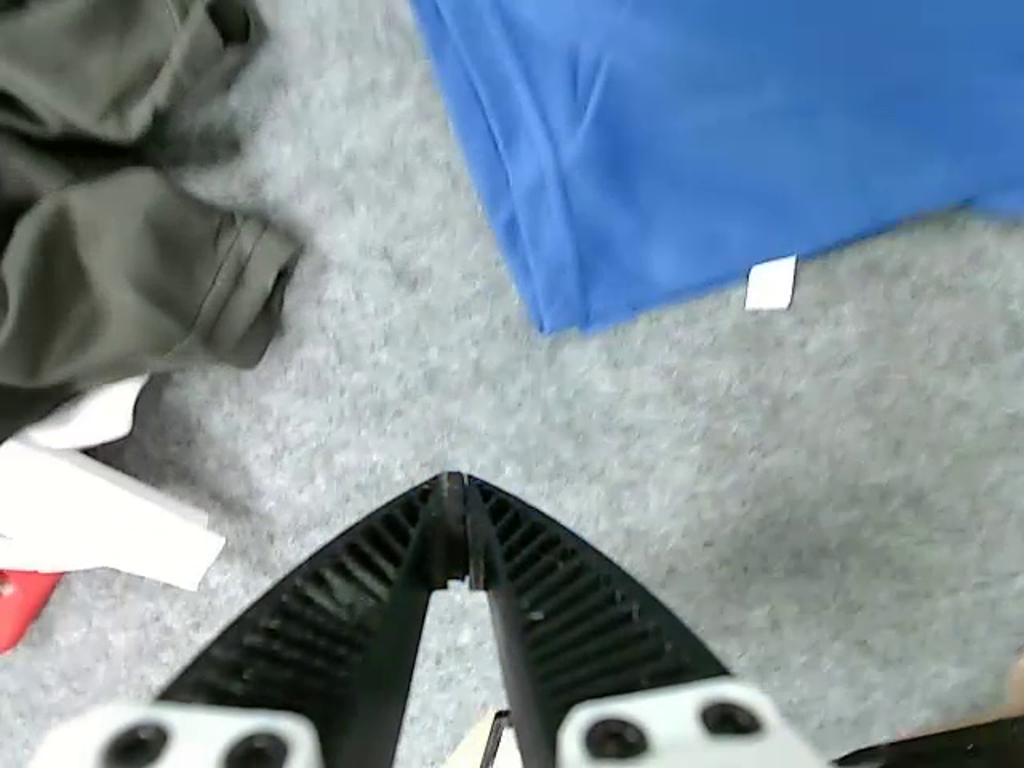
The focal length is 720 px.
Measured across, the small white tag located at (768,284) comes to 1.5 cm.
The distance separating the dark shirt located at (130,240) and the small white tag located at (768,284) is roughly 19.6 cm.
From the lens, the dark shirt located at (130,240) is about 20.9 cm away.
